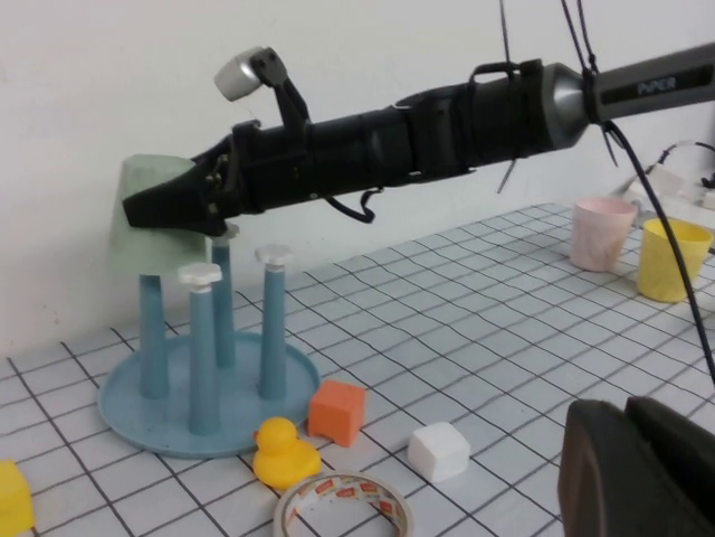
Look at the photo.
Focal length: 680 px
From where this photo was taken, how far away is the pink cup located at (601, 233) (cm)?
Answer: 96.0
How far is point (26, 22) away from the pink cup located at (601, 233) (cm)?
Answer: 74.8
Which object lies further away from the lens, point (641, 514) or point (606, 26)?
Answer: point (606, 26)
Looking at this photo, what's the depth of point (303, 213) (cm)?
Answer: 86.0
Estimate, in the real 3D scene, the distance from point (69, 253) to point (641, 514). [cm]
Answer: 67.2
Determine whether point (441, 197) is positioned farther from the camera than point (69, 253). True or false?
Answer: true
